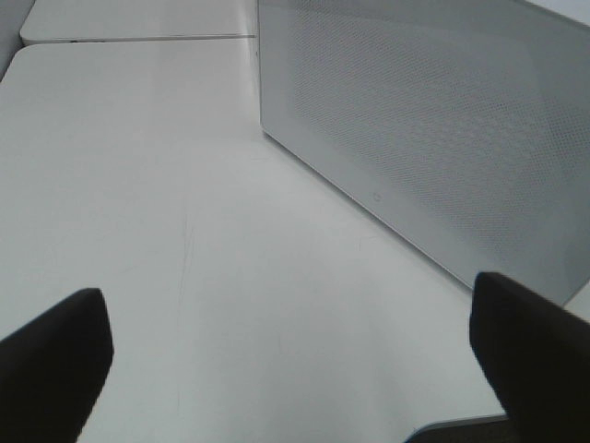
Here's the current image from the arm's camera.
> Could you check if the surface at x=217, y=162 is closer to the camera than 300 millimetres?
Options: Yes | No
No
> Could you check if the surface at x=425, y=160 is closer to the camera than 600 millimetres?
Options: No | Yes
Yes
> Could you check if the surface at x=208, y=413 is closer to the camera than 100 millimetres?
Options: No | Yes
No
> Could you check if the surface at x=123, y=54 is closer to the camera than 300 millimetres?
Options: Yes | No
No
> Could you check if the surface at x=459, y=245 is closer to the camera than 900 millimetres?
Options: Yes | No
Yes
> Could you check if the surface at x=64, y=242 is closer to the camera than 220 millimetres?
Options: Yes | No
No
